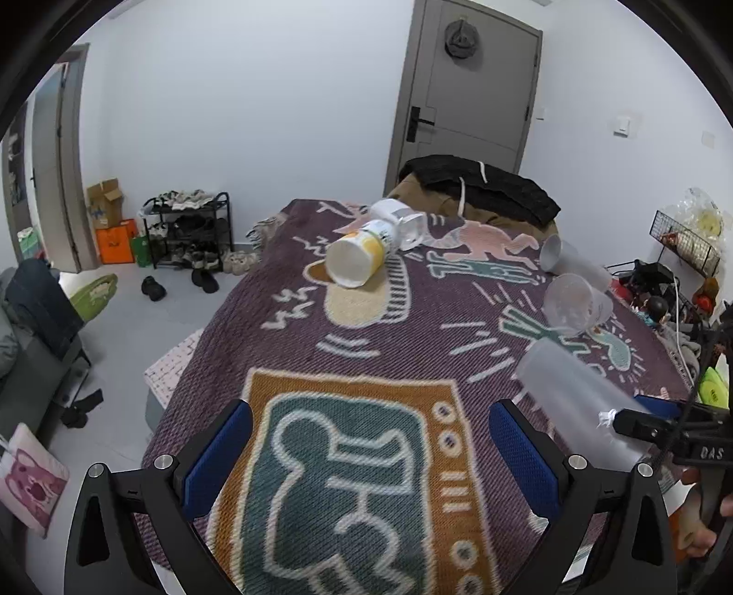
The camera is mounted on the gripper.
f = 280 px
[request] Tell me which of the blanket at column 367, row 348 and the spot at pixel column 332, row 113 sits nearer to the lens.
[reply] The blanket at column 367, row 348
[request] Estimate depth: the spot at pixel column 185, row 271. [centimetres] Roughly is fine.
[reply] 171 cm
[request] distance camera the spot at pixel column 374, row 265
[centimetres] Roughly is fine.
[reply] 35 cm
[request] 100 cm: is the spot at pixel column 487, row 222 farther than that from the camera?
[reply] Nope
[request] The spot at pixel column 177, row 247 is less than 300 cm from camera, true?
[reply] Yep
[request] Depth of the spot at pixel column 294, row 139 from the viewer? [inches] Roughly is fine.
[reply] 60 in
